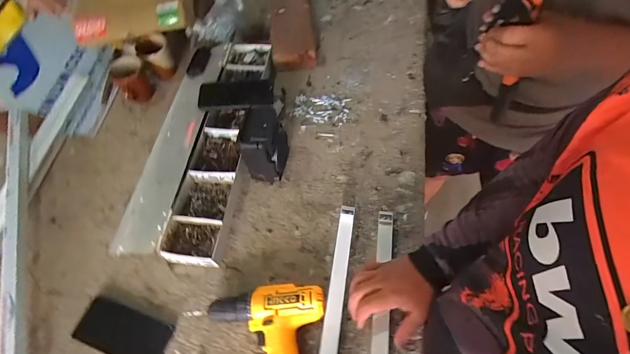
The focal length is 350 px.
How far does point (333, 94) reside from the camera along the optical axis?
2.634 feet

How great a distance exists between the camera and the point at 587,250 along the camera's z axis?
0.743 ft

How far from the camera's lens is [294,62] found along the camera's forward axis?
0.841 metres

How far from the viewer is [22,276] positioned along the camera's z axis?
0.647 meters

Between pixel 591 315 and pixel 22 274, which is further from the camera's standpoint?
pixel 22 274

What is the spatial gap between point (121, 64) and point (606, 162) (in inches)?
33.70

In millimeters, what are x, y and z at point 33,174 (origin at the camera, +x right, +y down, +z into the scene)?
(-580, -4, 718)

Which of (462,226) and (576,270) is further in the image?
(462,226)

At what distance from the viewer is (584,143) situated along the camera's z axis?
0.914 ft

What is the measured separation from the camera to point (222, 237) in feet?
2.172

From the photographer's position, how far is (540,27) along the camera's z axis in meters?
0.396

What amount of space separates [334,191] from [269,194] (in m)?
0.132

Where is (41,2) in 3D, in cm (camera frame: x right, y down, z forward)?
(-78.9, -50.4, 100.7)

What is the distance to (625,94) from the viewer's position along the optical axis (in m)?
0.250

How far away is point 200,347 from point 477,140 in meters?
0.678

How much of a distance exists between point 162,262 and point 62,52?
0.698 metres

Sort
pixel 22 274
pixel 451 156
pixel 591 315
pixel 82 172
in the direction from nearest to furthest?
pixel 591 315 < pixel 22 274 < pixel 82 172 < pixel 451 156

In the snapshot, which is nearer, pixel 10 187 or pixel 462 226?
pixel 462 226

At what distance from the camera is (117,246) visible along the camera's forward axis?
650 millimetres

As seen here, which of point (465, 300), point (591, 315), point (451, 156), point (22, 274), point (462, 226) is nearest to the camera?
point (591, 315)

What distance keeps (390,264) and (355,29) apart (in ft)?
1.966

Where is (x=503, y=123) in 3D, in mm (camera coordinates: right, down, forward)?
(368, -105, 683)

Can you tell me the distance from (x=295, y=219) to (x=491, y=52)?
1.397 ft
